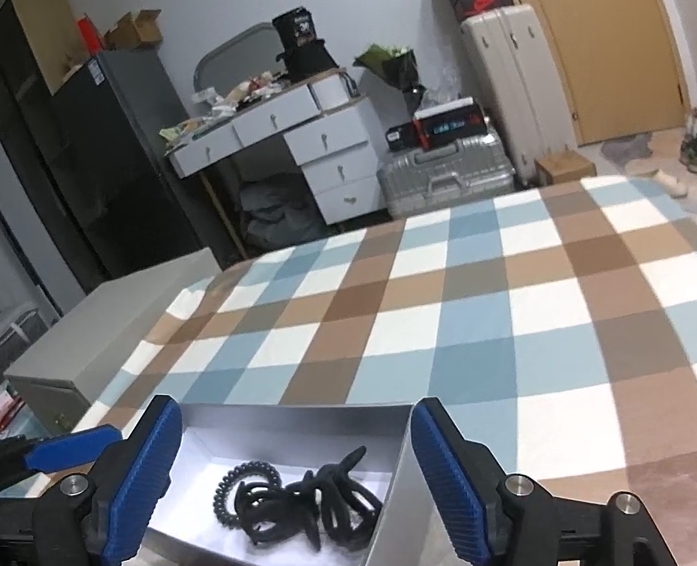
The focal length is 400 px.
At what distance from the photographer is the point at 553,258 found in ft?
1.155

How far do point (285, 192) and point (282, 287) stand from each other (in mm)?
1549

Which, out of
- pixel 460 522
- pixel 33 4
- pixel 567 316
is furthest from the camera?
pixel 33 4

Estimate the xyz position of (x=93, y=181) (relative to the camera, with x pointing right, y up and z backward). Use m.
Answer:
(-1.453, 0.610, -1.945)

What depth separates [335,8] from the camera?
1.681 metres

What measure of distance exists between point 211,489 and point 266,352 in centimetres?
17.2

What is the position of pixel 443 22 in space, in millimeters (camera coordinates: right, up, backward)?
(499, 1251, -1626)

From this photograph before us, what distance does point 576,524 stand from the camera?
0.217ft

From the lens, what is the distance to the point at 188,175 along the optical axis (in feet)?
6.082

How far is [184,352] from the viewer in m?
0.478

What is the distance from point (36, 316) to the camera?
1.414m

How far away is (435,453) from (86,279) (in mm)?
3051

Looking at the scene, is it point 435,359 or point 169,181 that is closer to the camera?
point 435,359

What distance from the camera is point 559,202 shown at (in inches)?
17.37

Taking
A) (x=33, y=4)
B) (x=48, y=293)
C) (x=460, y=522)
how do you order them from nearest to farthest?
(x=460, y=522), (x=33, y=4), (x=48, y=293)

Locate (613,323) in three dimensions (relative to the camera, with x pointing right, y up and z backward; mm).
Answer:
(198, -28, -252)

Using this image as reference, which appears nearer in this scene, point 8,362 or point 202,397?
point 202,397

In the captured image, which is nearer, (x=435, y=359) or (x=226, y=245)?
(x=435, y=359)

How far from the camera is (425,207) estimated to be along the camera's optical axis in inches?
55.22

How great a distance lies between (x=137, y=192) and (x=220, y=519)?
2.086 metres

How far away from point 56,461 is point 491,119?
179.7 cm

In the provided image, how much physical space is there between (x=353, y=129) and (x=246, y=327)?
131.4cm

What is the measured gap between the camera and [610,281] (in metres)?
0.291
